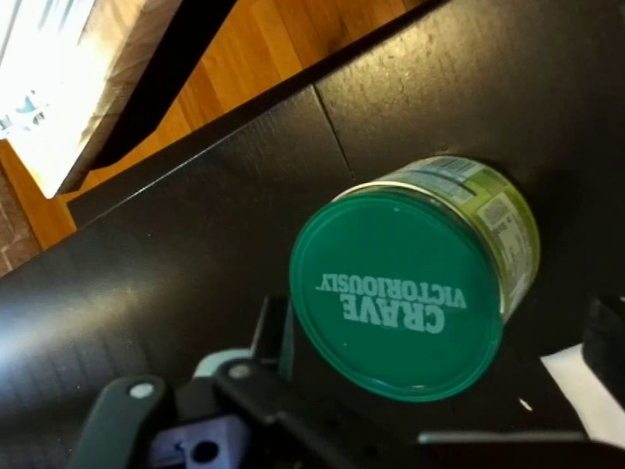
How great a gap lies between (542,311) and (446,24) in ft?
0.453

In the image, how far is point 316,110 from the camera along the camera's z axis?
0.293 meters

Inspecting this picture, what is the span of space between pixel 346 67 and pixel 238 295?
6.79 inches

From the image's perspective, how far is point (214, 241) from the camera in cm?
37.1

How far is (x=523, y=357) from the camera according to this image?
0.266 metres

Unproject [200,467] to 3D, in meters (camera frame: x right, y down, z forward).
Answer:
(-0.023, 0.049, 0.114)

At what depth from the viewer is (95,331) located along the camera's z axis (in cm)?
49.7

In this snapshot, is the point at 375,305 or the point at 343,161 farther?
the point at 343,161

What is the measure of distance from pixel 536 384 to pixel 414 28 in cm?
18.2

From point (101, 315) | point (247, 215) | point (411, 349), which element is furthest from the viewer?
point (101, 315)

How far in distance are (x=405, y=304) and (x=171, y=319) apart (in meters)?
0.264

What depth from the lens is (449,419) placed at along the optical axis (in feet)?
0.995

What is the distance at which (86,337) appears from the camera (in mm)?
508

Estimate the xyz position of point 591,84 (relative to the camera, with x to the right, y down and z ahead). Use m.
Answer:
(0.110, -0.059, 0.213)

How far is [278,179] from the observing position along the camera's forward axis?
0.323m

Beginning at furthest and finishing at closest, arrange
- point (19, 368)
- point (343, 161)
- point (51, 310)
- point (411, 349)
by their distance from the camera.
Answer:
point (19, 368) > point (51, 310) > point (343, 161) > point (411, 349)

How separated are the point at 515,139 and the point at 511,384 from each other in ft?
0.410

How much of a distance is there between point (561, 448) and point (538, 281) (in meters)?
0.171

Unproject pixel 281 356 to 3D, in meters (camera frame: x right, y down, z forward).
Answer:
(-0.007, 0.029, 0.129)

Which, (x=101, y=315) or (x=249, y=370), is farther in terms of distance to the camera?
(x=101, y=315)

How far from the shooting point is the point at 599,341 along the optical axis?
0.148 meters

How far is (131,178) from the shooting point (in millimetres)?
917

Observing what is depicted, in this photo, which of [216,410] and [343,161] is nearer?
[216,410]
